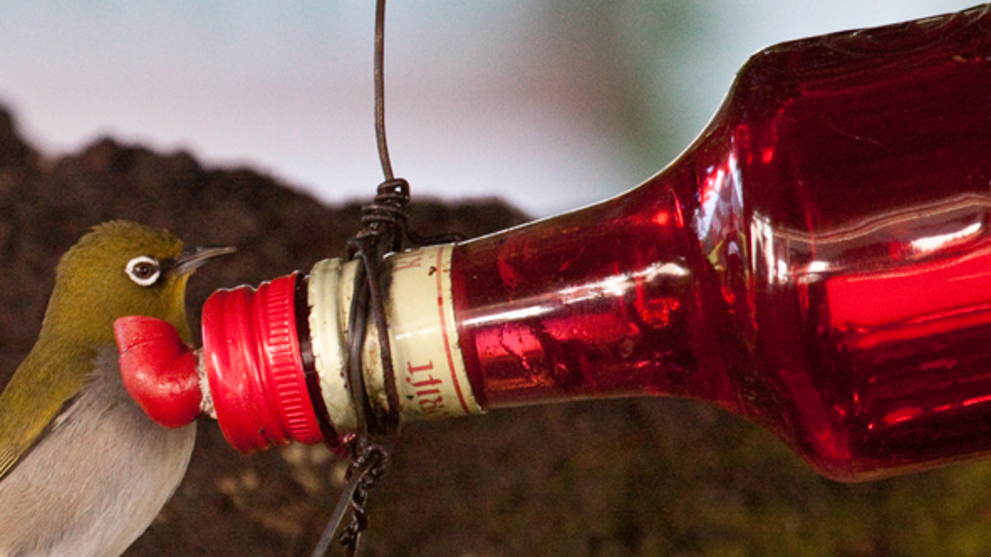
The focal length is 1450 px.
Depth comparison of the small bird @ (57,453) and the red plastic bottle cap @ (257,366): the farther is the small bird.
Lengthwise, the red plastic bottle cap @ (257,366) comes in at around 27 millimetres.
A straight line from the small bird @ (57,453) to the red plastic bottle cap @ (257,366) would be 66 millimetres long.
